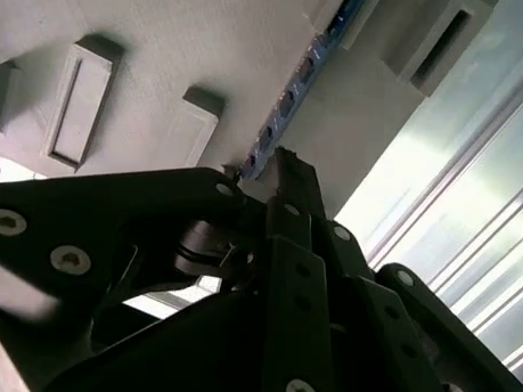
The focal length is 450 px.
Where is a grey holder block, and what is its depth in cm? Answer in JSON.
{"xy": [92, 59], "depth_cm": 17.7}
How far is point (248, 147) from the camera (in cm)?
20.5
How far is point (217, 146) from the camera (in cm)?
20.6
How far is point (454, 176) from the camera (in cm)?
21.3
